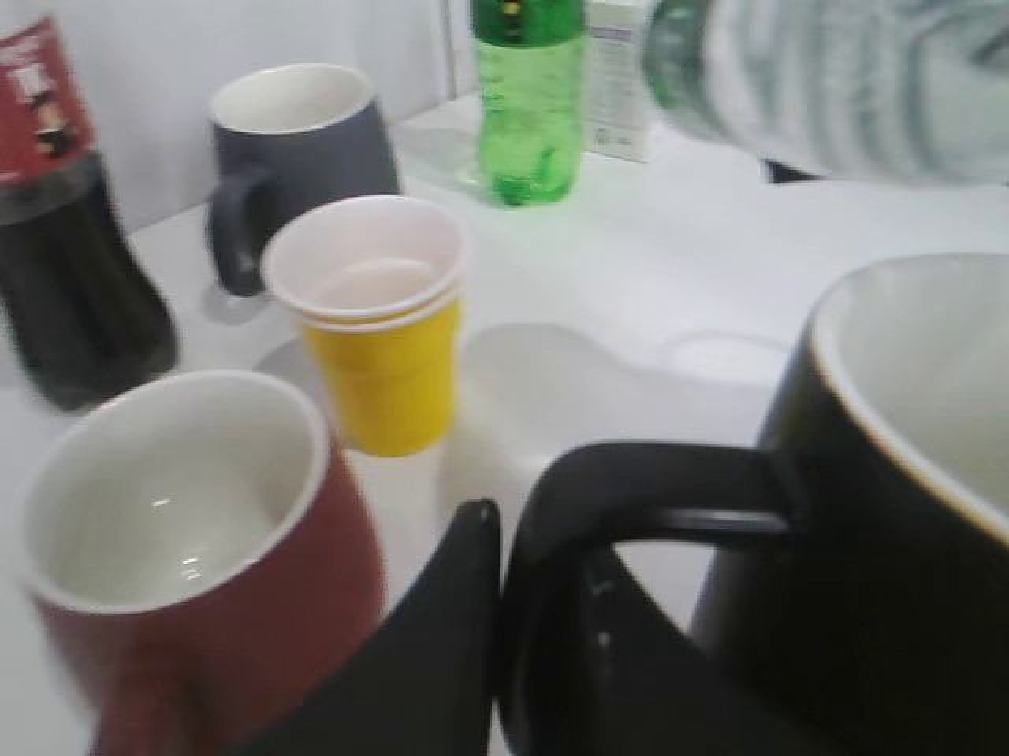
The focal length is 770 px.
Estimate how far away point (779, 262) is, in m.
0.40
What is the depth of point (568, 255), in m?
0.41
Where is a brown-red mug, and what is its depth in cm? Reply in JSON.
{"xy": [175, 552], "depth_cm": 25.5}
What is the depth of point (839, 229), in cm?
41.7
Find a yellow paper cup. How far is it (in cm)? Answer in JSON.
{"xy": [380, 337], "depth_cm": 26.1}
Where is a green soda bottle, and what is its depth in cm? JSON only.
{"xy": [528, 87], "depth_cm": 41.0}
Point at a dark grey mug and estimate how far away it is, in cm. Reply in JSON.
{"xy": [301, 142], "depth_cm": 36.2}
